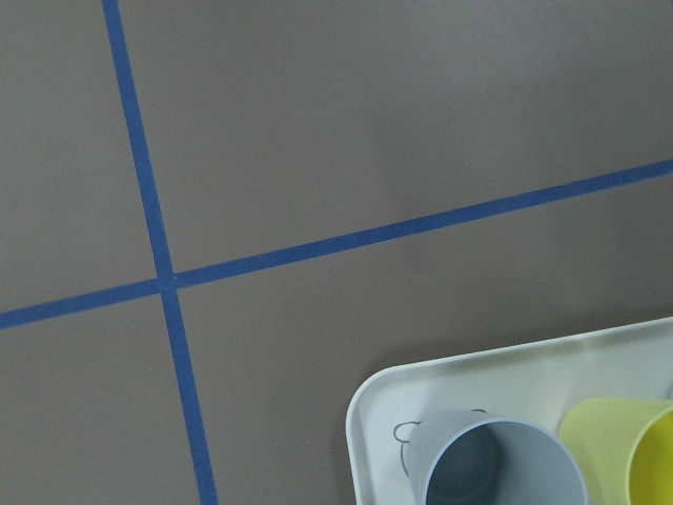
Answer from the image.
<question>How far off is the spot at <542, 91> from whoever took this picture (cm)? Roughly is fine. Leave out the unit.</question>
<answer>34</answer>
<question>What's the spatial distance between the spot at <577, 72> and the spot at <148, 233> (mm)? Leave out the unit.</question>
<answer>313</answer>
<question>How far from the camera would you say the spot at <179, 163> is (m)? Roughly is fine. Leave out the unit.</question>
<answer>0.32</answer>
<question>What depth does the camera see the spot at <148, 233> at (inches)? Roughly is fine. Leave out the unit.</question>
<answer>12</answer>
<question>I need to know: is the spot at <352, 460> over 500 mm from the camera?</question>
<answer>no</answer>
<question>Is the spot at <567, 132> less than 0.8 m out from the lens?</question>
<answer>yes</answer>
